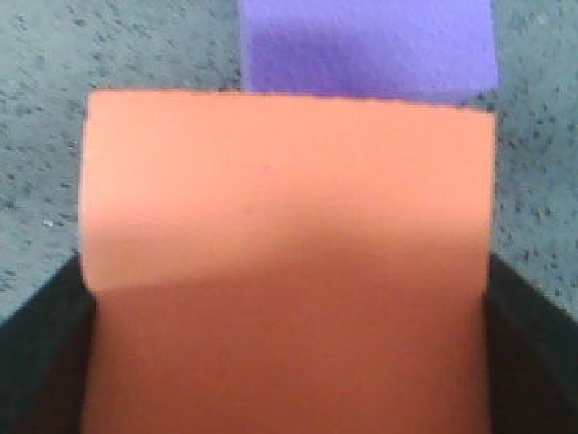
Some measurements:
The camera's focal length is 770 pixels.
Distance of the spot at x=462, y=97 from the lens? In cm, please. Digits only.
18.8

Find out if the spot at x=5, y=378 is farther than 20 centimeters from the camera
No

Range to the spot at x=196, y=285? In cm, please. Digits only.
10.4

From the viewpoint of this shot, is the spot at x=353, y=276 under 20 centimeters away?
Yes

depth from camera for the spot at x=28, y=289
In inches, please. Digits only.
9.2

